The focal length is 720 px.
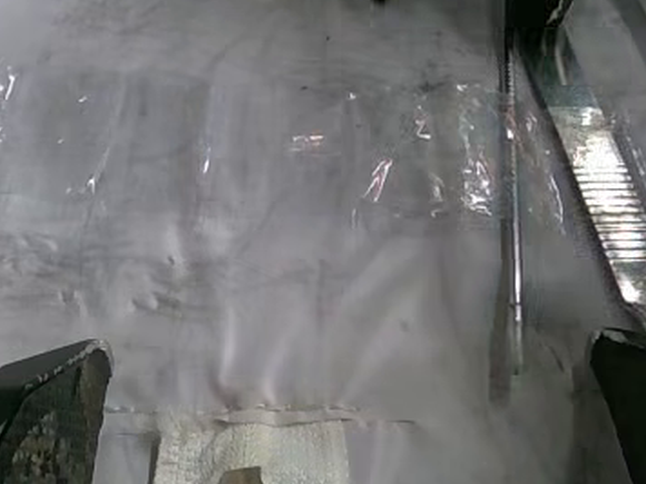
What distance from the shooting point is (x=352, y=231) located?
4.74 inches

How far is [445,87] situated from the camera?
0.146m

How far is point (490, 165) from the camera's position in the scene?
0.429 ft

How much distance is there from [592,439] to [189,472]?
0.178 ft

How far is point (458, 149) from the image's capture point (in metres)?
0.134

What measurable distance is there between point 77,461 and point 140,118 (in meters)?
0.077

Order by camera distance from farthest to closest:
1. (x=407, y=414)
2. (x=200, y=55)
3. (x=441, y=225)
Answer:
1. (x=200, y=55)
2. (x=441, y=225)
3. (x=407, y=414)

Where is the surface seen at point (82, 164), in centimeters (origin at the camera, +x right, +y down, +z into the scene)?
(-4.5, -1.4, 13.1)

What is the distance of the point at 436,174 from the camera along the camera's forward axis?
129 millimetres

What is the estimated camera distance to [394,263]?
11.6cm

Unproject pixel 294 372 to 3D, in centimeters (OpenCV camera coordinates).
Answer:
(-0.4, 1.9, 10.3)

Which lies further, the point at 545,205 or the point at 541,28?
the point at 541,28

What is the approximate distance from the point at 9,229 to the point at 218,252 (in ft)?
0.121

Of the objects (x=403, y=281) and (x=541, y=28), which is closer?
(x=403, y=281)

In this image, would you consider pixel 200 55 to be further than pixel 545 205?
Yes

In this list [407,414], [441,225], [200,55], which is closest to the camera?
[407,414]

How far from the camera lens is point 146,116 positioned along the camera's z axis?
0.141 metres

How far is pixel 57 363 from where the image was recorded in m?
0.082

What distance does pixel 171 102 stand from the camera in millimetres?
144

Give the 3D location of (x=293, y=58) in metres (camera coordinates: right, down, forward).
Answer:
(-0.007, -0.038, 0.153)

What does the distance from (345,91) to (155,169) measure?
4.2 cm

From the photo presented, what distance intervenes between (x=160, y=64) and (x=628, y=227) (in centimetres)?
9.7

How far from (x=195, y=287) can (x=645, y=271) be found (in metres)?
0.072
